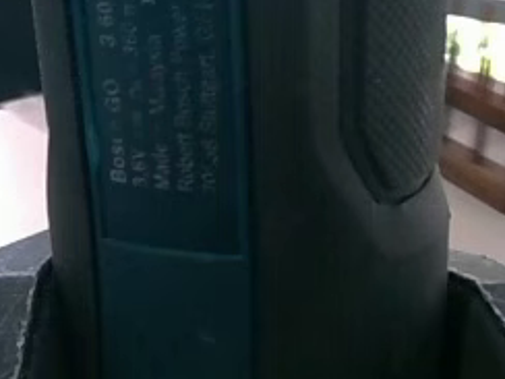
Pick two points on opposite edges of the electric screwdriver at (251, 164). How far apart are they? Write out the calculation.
Actual size: about 3.3 cm
Opposite edges: (50, 164), (435, 164)
Size in the image = 435 - 50 = 385 px
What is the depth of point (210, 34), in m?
0.060
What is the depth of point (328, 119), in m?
0.062
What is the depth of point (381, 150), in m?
0.064
